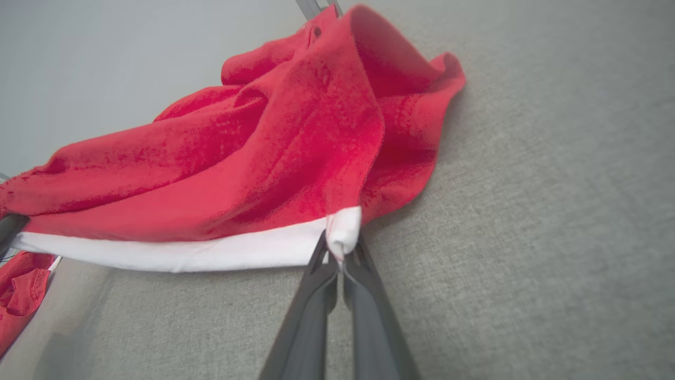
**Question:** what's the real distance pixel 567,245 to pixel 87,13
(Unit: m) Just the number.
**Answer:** 0.789

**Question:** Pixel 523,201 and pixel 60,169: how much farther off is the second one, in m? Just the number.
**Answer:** 0.091

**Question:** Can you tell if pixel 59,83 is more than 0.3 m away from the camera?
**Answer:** Yes.

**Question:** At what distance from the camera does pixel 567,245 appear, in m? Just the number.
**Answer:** 0.081

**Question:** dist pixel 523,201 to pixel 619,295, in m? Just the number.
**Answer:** 0.038

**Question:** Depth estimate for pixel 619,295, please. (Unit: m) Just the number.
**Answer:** 0.069

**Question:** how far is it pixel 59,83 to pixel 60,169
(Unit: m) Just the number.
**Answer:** 0.616

